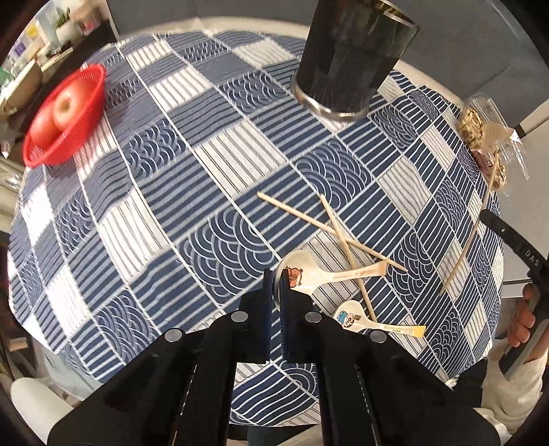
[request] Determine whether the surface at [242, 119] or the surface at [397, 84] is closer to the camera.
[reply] The surface at [242, 119]
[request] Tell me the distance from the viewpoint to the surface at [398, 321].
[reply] 19.6 centimeters
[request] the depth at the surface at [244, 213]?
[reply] 20.1 centimeters
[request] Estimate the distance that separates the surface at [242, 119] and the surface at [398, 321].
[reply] 30.0 centimeters
